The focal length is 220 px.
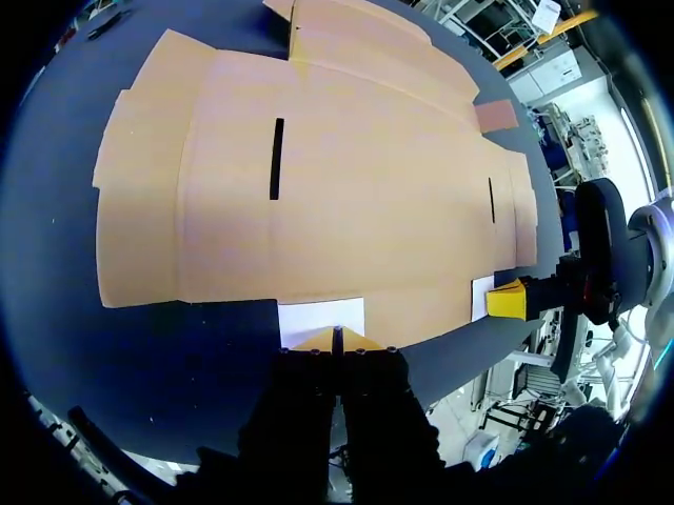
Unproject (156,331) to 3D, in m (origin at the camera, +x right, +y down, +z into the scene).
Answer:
(-0.086, 0.040, 0.072)

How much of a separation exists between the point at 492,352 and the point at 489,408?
6.522ft

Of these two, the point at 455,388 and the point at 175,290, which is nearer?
the point at 175,290

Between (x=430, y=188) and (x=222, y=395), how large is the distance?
0.176 metres

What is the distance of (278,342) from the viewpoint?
95 mm

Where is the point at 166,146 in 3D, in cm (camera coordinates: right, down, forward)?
(-9.1, -5.3, 8.2)

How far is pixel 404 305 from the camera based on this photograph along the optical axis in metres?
0.124

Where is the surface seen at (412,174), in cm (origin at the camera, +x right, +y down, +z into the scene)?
(4.9, -4.8, 13.7)

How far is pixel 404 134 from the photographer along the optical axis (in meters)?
0.141

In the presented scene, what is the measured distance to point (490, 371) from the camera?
1190 mm

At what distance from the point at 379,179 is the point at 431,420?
161.4cm

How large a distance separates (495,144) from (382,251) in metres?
0.225

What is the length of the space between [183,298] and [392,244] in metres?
0.112

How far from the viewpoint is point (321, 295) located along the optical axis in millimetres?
105

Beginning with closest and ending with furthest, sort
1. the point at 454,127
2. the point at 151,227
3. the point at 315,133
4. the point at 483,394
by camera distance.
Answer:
the point at 151,227 < the point at 315,133 < the point at 454,127 < the point at 483,394

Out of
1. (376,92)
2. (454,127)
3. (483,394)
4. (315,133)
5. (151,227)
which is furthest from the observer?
(483,394)

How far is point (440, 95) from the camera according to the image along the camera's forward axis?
172 millimetres

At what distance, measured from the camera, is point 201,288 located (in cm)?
8.4

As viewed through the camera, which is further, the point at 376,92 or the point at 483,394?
the point at 483,394

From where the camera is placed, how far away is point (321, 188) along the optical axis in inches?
4.41

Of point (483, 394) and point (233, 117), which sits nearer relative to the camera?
point (233, 117)

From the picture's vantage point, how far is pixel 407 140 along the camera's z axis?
14.0 centimetres

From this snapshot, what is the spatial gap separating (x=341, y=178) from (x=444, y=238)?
3.25 inches
